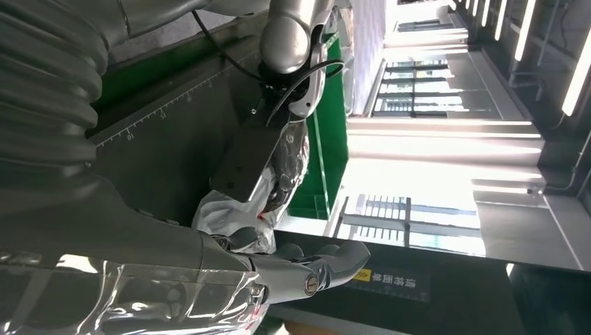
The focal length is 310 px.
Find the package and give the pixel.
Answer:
[279,174]

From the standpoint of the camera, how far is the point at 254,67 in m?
0.521
